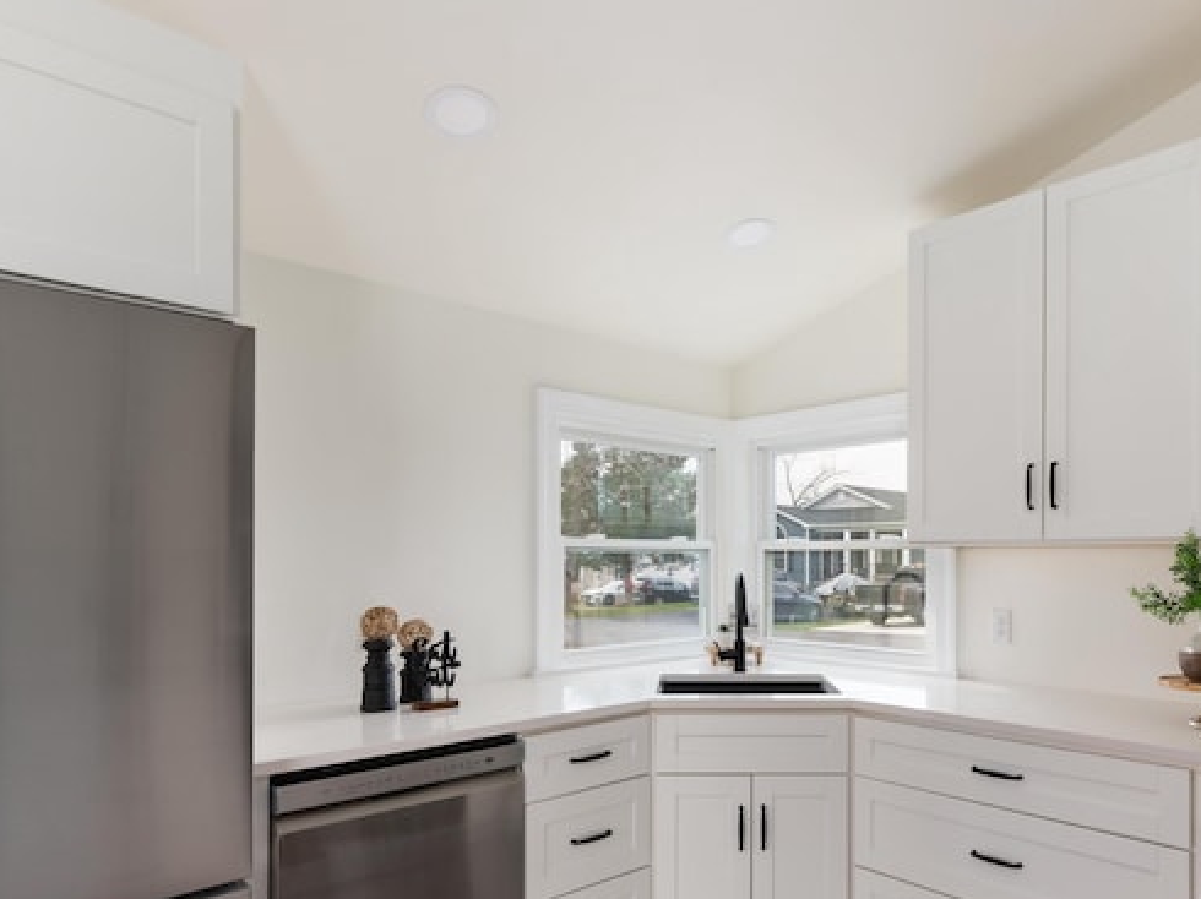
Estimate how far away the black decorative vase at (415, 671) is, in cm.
232.4
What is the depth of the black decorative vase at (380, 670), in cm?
224.0
